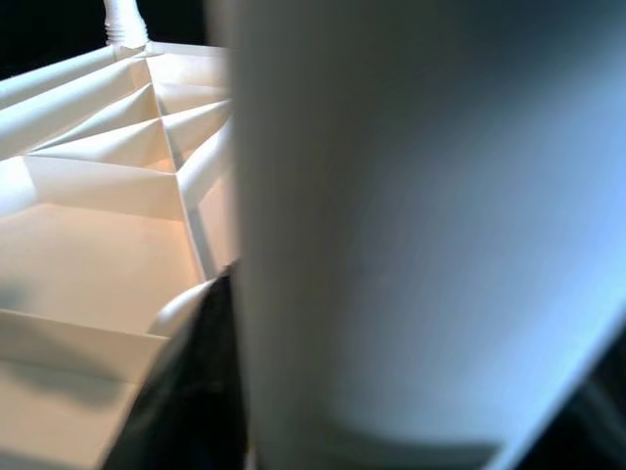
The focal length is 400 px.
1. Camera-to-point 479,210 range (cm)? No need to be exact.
5cm
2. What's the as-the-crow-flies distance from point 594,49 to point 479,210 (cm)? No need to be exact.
2cm
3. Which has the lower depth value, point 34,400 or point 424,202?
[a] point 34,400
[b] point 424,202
b
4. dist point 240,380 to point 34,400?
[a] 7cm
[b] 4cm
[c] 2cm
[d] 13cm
d
